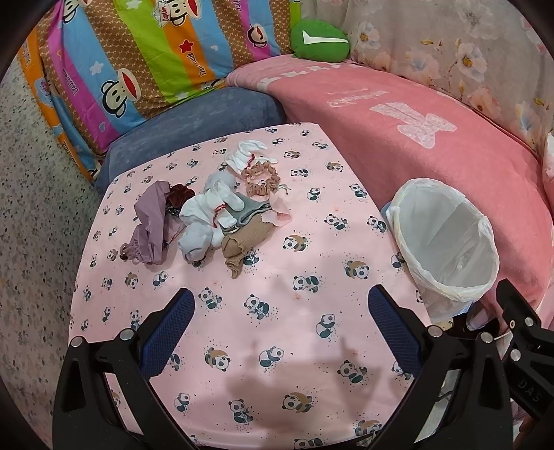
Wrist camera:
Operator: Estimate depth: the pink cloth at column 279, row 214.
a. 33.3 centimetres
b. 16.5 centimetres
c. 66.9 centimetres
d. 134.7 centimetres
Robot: a.
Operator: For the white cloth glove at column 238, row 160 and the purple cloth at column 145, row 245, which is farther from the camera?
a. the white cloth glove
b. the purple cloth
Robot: a.
